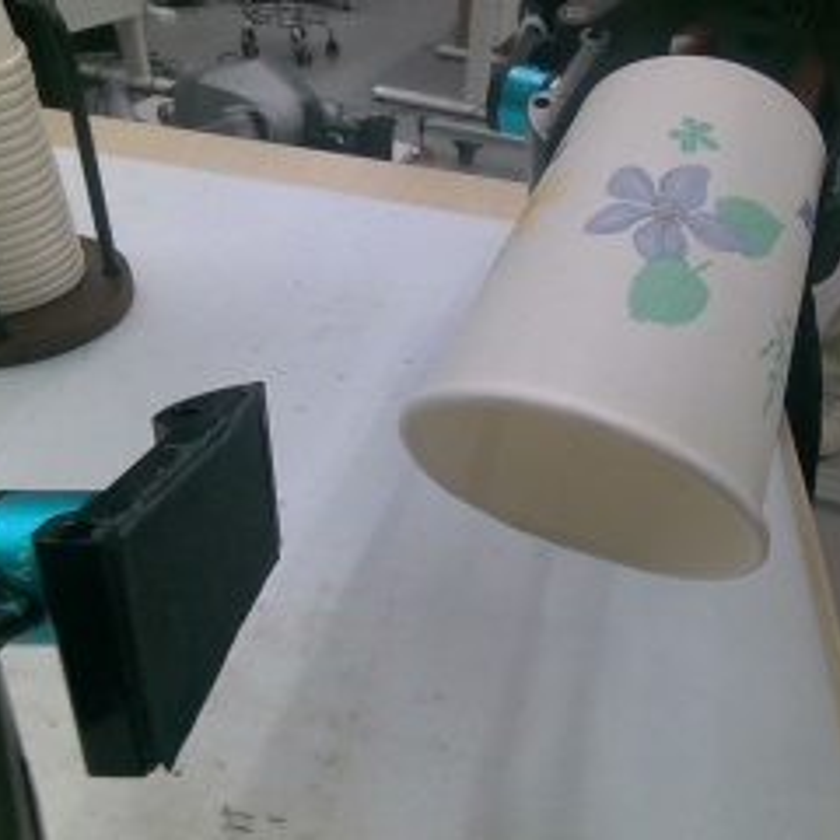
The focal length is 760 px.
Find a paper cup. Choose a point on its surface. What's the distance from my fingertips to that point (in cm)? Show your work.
Where the fingertips would meet: pixel (562, 470), depth ≈ 11.4 cm
Paper cup: pixel (593, 418), depth ≈ 10.1 cm
Ahead = object depth − fingertip depth = 10.1 − 11.4 = -1.3 cm
Right of the fingertips ≈ 0.3 cm
Down from the fingertips ≈ -0.8 cm
Total distance = √(ahead² + right² + down²) = √((-1.3)² + 0.3² + (-0.8)²) = 1.6 cm
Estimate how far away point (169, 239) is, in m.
0.42
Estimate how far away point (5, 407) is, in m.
0.30
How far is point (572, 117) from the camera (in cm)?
16.3
